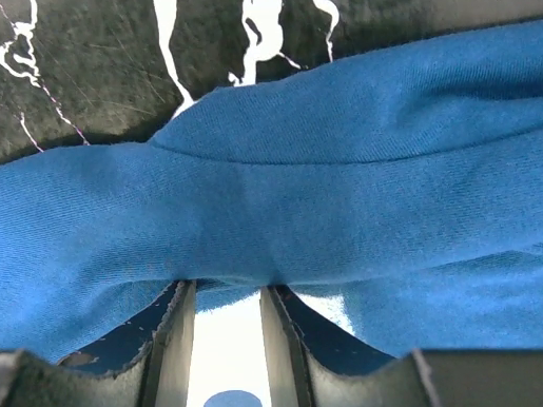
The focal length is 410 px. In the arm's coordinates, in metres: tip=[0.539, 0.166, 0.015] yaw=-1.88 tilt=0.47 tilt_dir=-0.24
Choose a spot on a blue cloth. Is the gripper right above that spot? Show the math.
Blue cloth: pixel (389, 179)
Where the gripper would land: (226, 279)
Error right in the picture ≈ 0.050 m
Error up in the picture ≈ 0.040 m
Picture right, in the arm's axes = (cos(yaw), sin(yaw)) = (cos(-1.88), sin(-1.88)) = (-0.304, -0.953)
Picture up, in the arm's axes = (-sin(yaw), cos(yaw)) = (0.953, -0.304)
Move = error right × picture right + error up × picture up = 0.050 × (-0.304, -0.953) + 0.040 × (0.953, -0.304) = (0.023, -0.060) m
Goal = tip + move = (0.539, 0.166) + (0.023, -0.060) = (0.562, 0.106) m
Distance to move = √(0.023² + (-0.060)²) = 0.064 m
Lined up (within 0.02 m)? 0.064 ≥ 0.02, so no
